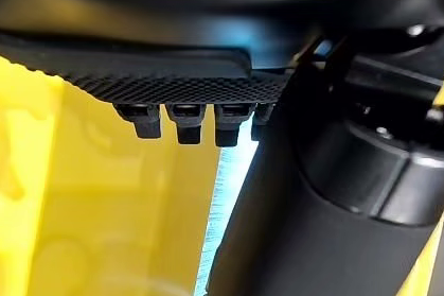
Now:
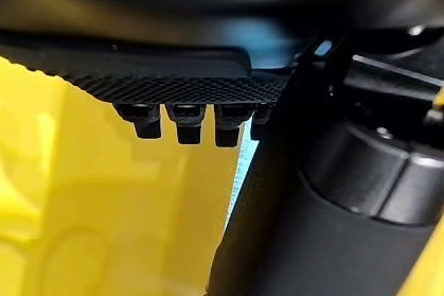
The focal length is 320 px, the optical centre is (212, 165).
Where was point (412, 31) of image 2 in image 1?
on the gripper
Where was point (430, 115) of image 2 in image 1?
on the gripper
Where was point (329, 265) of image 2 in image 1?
on the gripper
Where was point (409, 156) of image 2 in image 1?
on the gripper
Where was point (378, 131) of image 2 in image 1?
on the gripper
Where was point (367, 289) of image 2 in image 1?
on the gripper
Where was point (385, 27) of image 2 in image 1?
on the gripper
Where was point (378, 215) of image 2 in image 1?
on the gripper
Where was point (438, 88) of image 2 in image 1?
on the gripper
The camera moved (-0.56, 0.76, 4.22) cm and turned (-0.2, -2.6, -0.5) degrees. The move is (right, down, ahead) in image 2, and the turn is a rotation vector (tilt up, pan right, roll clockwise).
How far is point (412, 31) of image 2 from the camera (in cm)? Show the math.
Match in image 1: it moves with the camera, so can't triangulate
Depth by eye ≈ 5.3 cm
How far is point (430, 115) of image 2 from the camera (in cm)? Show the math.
Match in image 1: it moves with the camera, so can't triangulate
Depth by eye ≈ 5.7 cm
